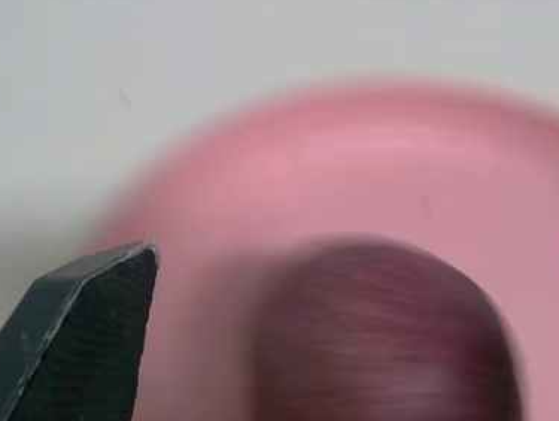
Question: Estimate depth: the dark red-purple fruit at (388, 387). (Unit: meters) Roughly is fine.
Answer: Approximately 0.10 m

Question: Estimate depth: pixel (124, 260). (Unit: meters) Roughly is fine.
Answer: Approximately 0.09 m

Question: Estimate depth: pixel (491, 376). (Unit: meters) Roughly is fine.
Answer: Approximately 0.10 m

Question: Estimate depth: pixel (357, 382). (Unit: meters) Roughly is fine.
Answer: Approximately 0.10 m

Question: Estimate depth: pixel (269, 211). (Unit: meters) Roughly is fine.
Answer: Approximately 0.18 m

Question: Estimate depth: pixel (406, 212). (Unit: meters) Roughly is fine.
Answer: Approximately 0.19 m

